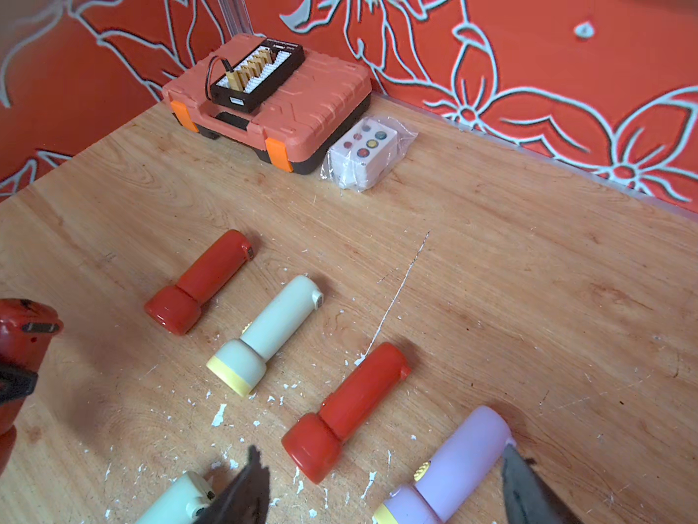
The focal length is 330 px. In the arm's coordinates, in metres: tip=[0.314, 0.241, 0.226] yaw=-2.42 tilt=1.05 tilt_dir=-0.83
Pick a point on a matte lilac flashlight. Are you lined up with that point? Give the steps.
Matte lilac flashlight: pixel (411, 515)
Where the gripper would land, going straight down: (395, 506)
Offset right in the image ~ 0.012 m
Offset up in the image ~ -0.005 m
Image right, in the arm's axes = (cos(yaw), sin(yaw)) = (cos(-2.42), sin(-2.42)) = (-0.751, -0.661)
Image up, in the arm's axes = (-sin(yaw), cos(yaw)) = (0.661, -0.751)
Move = offset right * image right + offset up * image up = 0.012 * (-0.751, -0.661) + (-0.005) * (0.661, -0.751) = (-0.012, -0.004) m
New position = tip + move = (0.314, 0.241) + (-0.012, -0.004) = (0.302, 0.237) m
Distance to move = sqrt((-0.012)**2 + (-0.004)**2) = 0.013 m
Lined up (within 0.02 m)? 0.013 < 0.02, so yes
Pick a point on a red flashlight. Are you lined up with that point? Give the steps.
Red flashlight: pixel (313, 440)
Where the gripper would land, going straight down: (395, 506)
Offset right in the image ~ -0.064 m
Offset up in the image ~ 0.042 m
Image right, in the arm's axes = (cos(yaw), sin(yaw)) = (cos(-2.42), sin(-2.42)) = (-0.751, -0.661)
Image up, in the arm's axes = (-sin(yaw), cos(yaw)) = (0.661, -0.751)
Move = offset right * image right + offset up * image up = -0.064 * (-0.751, -0.661) + 0.042 * (0.661, -0.751) = (0.076, 0.011) m
New position = tip + move = (0.314, 0.241) + (0.076, 0.011) = (0.390, 0.252) m
Distance to move = sqrt(0.076**2 + 0.011**2) = 0.077 m
Lined up (within 0.02 m)? 0.077 >= 0.02, so no
